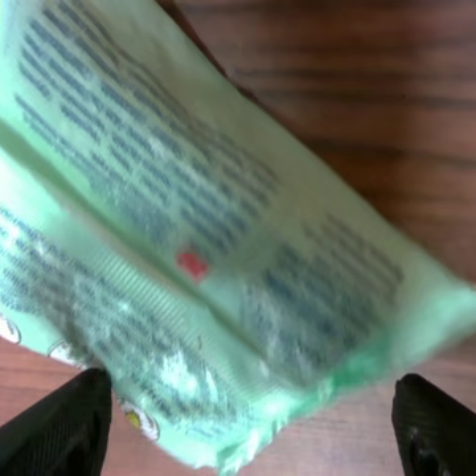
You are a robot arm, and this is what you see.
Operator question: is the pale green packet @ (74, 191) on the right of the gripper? No
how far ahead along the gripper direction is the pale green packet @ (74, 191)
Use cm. 1.2 centimeters
